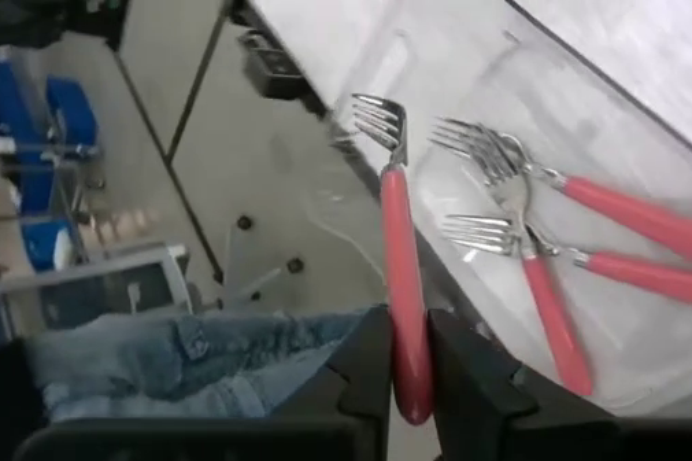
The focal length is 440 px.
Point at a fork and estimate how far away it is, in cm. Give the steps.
Location: (504, 177)
Edges: (482, 127), (590, 394)
Apparent size = sqrt((590 - 482)^2 + (394 - 127)^2) = 288 px
Physical size ≈ 20.1 cm
Distance = focal length * physical size / apparent size = 440 * 20.1 / 288 = 30.7 cm
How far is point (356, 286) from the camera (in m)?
1.658
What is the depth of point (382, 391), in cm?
6.6
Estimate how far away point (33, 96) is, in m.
3.449
